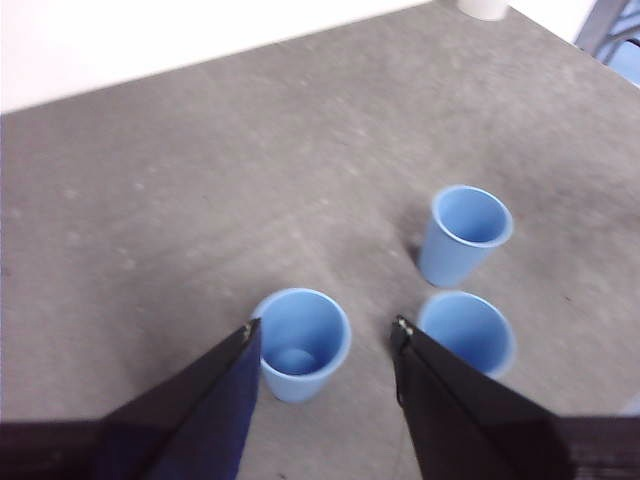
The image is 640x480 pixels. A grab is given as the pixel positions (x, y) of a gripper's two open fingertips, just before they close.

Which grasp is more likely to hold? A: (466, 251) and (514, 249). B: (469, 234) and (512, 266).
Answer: B

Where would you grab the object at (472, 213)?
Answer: [[427, 211], [502, 249]]

